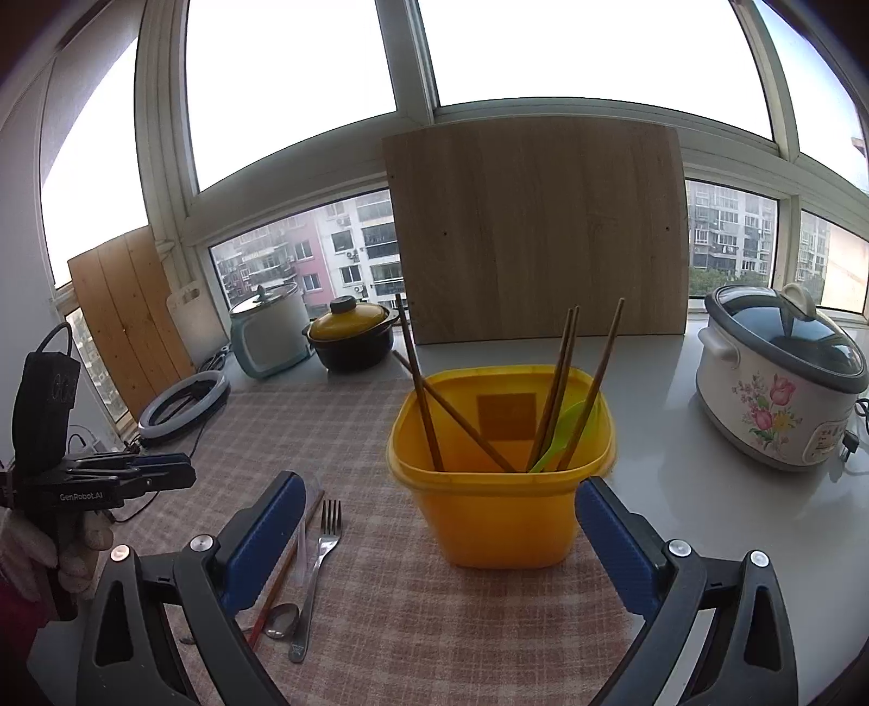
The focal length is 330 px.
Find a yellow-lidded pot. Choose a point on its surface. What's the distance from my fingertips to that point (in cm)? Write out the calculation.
Where the fingertips would meet: at (440, 468), depth ≈ 12.9 cm
Yellow-lidded pot: at (348, 317), depth ≈ 56.9 cm
Forward = object depth − fingertip depth = 56.9 − 12.9 = 44.0 cm
Right of the fingertips ≈ -15.8 cm
Down from the fingertips ≈ -14.0 cm
Total distance = √(forward² + right² + down²) = √(44.0² + (-15.8)² + (-14.0)²) = 48.8 cm
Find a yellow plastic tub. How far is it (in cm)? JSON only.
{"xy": [490, 518], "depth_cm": 18.9}
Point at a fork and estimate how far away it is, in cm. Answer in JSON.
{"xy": [330, 521], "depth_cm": 31.1}
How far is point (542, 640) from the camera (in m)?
0.180
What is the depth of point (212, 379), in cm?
63.7
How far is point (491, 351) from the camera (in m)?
0.591
